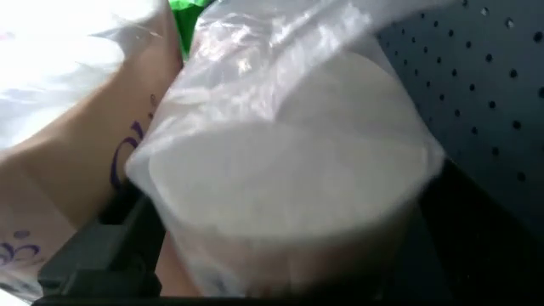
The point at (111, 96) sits 4 inches from the camera.
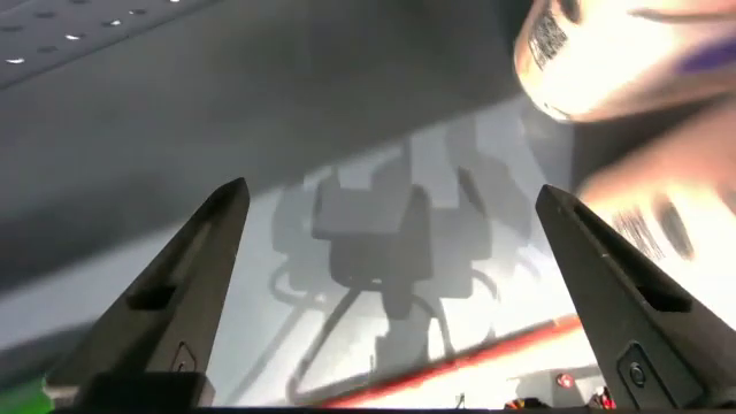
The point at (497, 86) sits 10 inches from the camera.
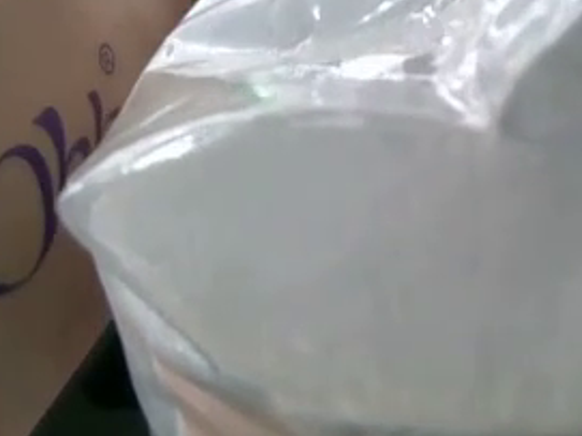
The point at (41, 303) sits 4 inches from the camera.
